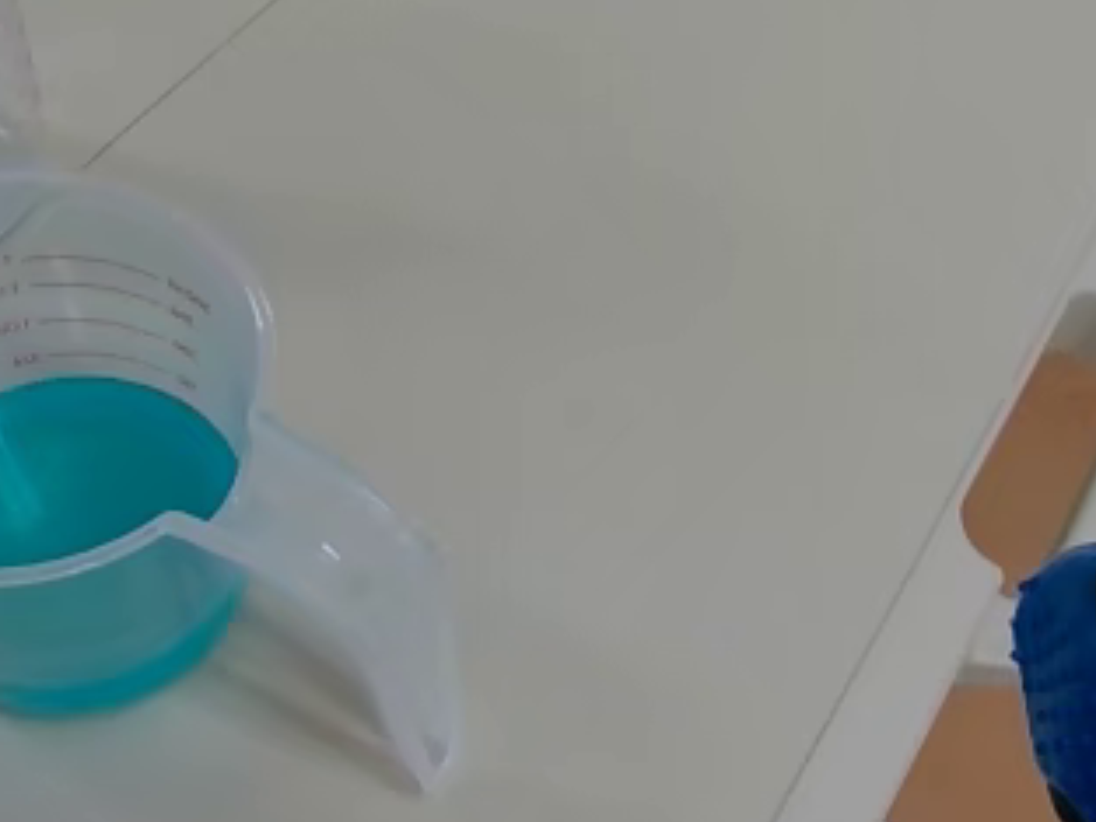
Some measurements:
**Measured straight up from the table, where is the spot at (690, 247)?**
approx. 0 cm

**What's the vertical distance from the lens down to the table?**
approx. 30 cm

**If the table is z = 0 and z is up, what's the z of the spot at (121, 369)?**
approx. 4 cm

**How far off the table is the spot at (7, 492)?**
approx. 2 cm

